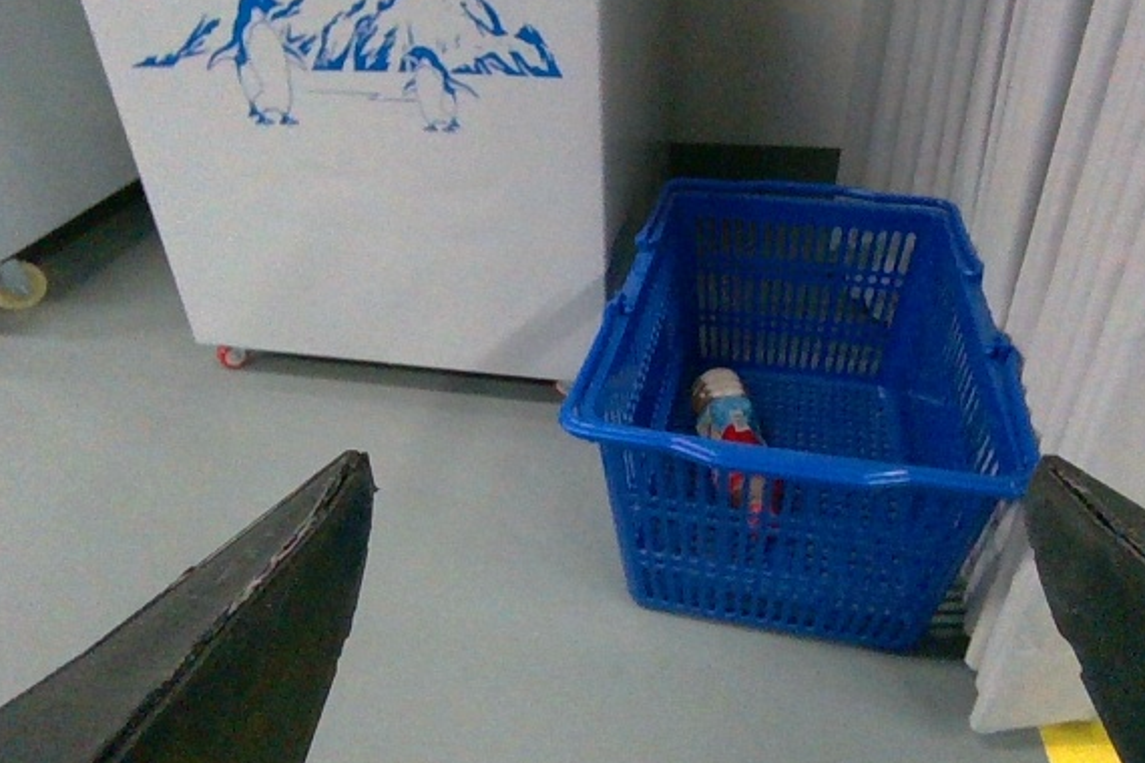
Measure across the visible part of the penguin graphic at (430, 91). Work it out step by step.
True size: about 6.6 cm
Edges: (404, 66), (457, 118)
Size in pixels = sqrt((457 - 404)^2 + (118 - 66)^2) = 74 px
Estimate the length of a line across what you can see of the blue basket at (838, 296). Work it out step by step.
True size: about 32.7 cm
Edges: (583, 369), (1034, 445)
Size in pixels = sqrt((1034 - 583)^2 + (445 - 369)^2) = 457 px
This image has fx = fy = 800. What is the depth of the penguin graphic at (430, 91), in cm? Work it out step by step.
Depth = focal length * true size / size in pixels = 800 * 6.6 / 74 = 71.4 cm
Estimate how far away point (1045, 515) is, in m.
0.097
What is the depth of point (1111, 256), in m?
0.451
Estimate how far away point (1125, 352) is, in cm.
44.7
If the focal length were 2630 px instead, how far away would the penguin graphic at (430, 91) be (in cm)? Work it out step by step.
Depth = focal length * true size / size in pixels = 2630 * 6.6 / 74 = 234.6 cm
